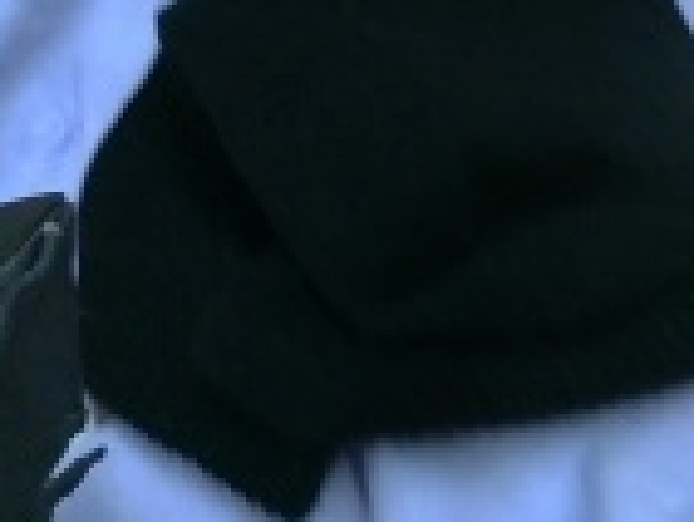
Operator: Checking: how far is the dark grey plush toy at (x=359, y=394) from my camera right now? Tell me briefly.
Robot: I don't see a dark grey plush toy.
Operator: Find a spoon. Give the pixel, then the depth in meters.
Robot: No spoon in view, so I can't say.
